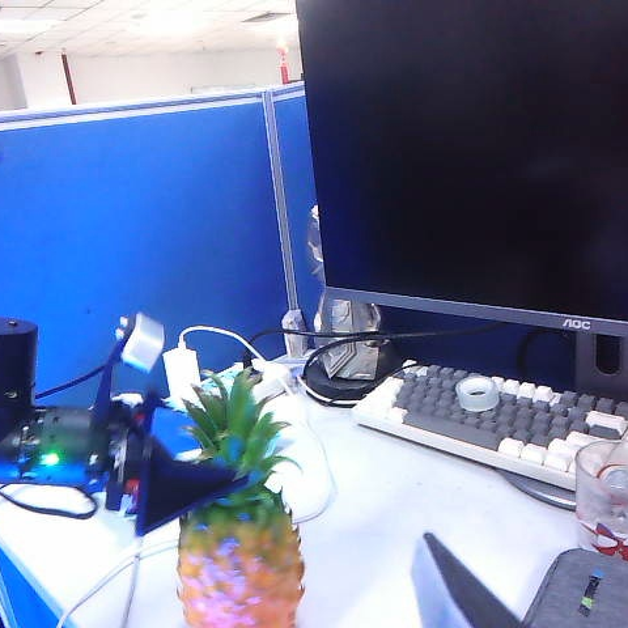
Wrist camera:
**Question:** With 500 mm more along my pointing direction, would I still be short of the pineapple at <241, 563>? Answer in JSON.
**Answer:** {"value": false}

